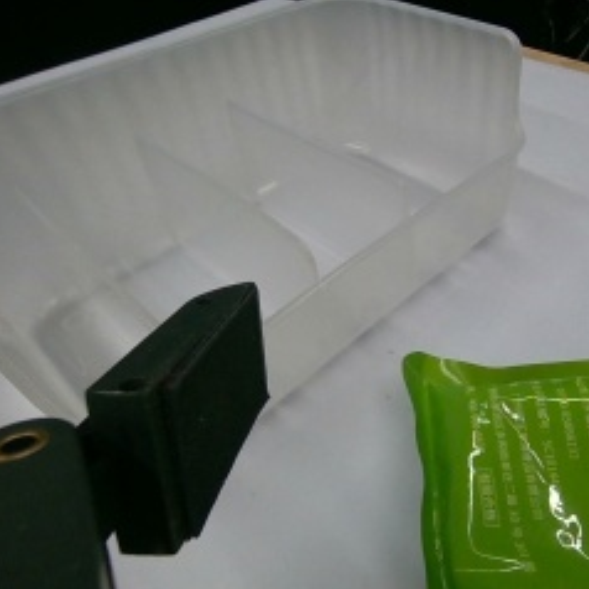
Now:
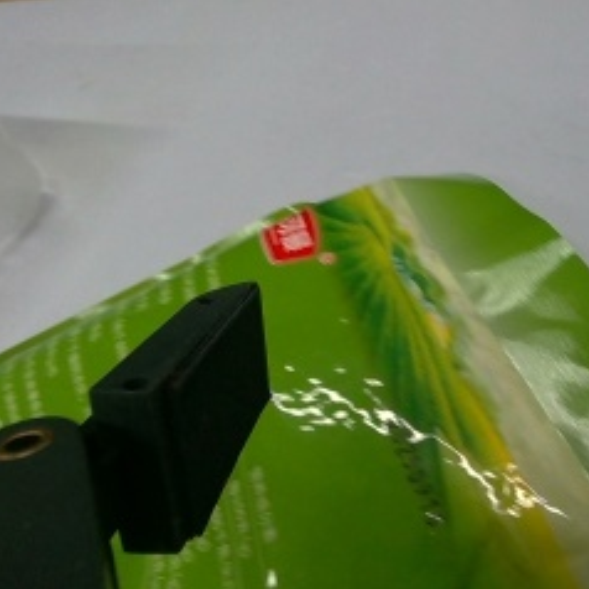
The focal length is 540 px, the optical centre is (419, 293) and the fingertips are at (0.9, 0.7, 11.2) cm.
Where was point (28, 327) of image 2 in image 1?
[502, 340]
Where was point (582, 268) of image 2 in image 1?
out of view
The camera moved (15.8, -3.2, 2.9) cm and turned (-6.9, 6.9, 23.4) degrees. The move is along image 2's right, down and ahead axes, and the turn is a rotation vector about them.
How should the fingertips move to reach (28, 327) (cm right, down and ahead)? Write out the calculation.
Match in image 1: (502, 340)
Lens distortion: small
With the camera's turn undone = (502, 340) rotated by (6.9, -6.9, -23.4) degrees = (437, 253)
Parallax in x = 437 − 28 = 409 px
Pixels from centre = 437 − 419 = 18 px
Depth = (focal length × move right − pixels from centre × move ahead) ÷ parallax = (540 × 15.8 − 18 × 2.9) ÷ 409 = (8532 − 52.2) ÷ 409 = 8479.8 ÷ 409 = 20.7 cm
Right of the camera ≈ -15.2 cm
Down from the camera ≈ 1.3 cm
Offset = (right, down, depth) − fingertips = (-15.2, 1.3, 20.7) − (0.9, 0.7, 11.2) = (-16.1, 0.6, 9.5) cm
Would the fingertips close on that exact spot? no
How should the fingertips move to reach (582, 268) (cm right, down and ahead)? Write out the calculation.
Match in image 1: out of view, so can't triangulate
Depth by eye ≈ 16.1 cm
Right of the camera = (x − centre x) × depth ÷ focal length = (582 − 419) × 16.1 ÷ 540 = 4.9 cm
Down from the camera = (y − centre y) × depth ÷ focal length = (268 − 293) × 16.1 ÷ 540 = -0.7 cm
Offset = (right, down, depth) − fingertips = (4.9, -0.7, 16.1) − (0.9, 0.7, 11.2) = (4.0, -1.4, 4.9) cm
Would the fingertips close on that exact spot? no
